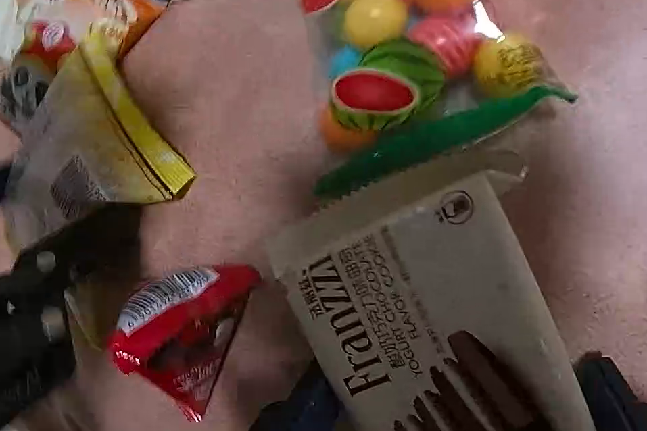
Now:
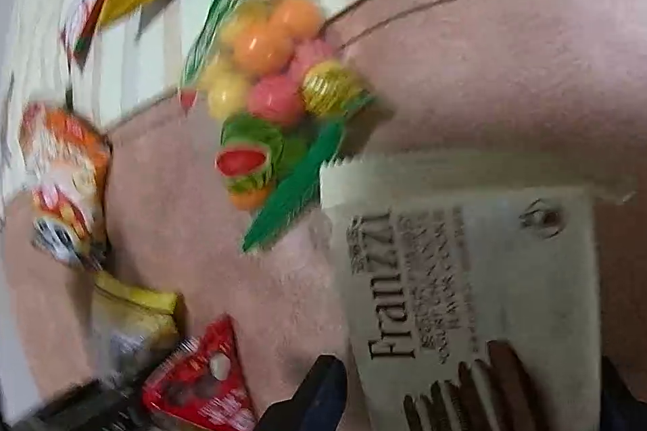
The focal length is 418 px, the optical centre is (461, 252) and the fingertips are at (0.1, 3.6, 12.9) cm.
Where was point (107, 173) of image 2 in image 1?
[145, 29]
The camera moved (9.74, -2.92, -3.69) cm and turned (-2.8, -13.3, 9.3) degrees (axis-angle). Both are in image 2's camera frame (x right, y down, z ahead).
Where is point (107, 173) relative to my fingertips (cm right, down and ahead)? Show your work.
In image 1: (145, 29)
Lens distortion: too large to triangulate
Estimated depth ≈ 18.0 cm
Right of the camera ≈ -21.3 cm
Down from the camera ≈ -4.7 cm
From the fingertips = (right, down, depth) - fingertips = (-21.3, -4.7, 18.0) - (0.1, 3.6, 12.9) = (-21.4, -8.3, 5.1) cm
Would closing now pinch that exact spot? no
